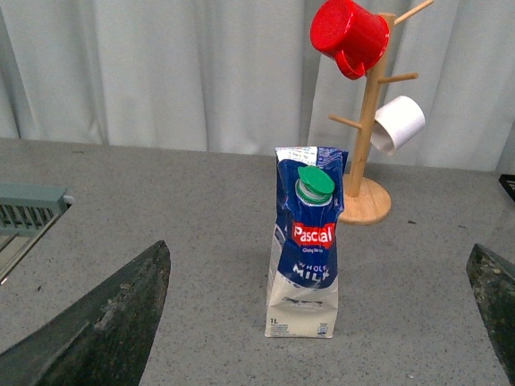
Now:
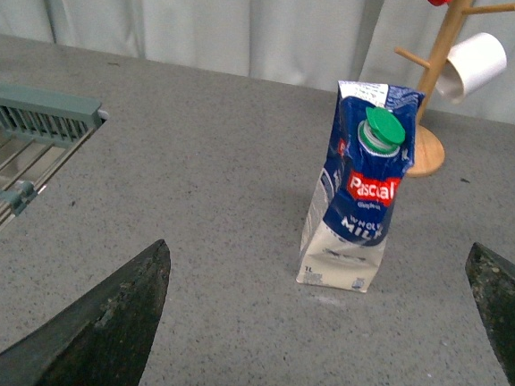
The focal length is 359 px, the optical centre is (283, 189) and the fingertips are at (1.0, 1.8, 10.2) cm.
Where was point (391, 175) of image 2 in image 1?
[327, 221]
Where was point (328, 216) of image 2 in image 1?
[281, 266]
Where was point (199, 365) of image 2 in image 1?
out of view
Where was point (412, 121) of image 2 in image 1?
[339, 174]
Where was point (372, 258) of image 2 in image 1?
[328, 300]
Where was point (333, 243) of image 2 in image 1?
[289, 290]
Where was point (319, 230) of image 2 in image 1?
[276, 280]
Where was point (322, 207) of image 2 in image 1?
[278, 260]
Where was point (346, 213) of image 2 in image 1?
[295, 259]
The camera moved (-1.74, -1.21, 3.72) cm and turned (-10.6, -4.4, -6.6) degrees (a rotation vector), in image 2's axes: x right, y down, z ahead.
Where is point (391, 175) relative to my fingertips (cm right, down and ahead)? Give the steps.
In image 1: (327, 221)
Lens distortion: small
Without the rotation = (327, 221) rotated by (10.6, 4.4, 6.6) degrees = (355, 161)
Shift in x = 355 - 391 = -36 px
Pixels from centre = 355 - 283 = 72 px
Depth = (focal length × move right - pixels from centre × move ahead) / shift = (359 × (-1.74) - 72 × 3.72) / (-36) = (-624.66 - 267.84) / (-36) = -892.5 / (-36) = 24.8 cm
Right of the camera = (x - centre x) × depth / focal length = (391 - 283) × 24.8 / 359 = 7.5 cm
Down from the camera = (y - centre y) × depth / focal length = (175 - 189) × 24.8 / 359 = -1.0 cm
From the fingertips = (right, down, depth) - fingertips = (7.5, -1.0, 24.8) - (1.0, 1.8, 10.2) = (6.5, -2.8, 14.6) cm
Is that point where the fingertips would close? no
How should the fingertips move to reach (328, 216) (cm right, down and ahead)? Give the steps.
In image 1: (281, 266)
Lens distortion: small
Without the rotation = (281, 266) rotated by (10.6, 4.4, 6.6) degrees = (303, 199)
Shift in x = 303 - 328 = -25 px
Pixels from centre = 303 - 283 = 20 px
Depth = (focal length × move right - pixels from centre × move ahead) / shift = (359 × (-1.74) - 20 × 3.72) / (-25) = (-624.66 - 74.4) / (-25) = -699.06 / (-25) = 28.0 cm
Right of the camera = (x - centre x) × depth / focal length = (328 - 283) × 28.0 / 359 = 3.5 cm
Down from the camera = (y - centre y) × depth / focal length = (216 - 189) × 28.0 / 359 = 2.1 cm
From the fingertips = (right, down, depth) - fingertips = (3.5, 2.1, 28.0) - (1.0, 1.8, 10.2) = (2.5, 0.3, 17.8) cm
Is that point where the fingertips would close? no
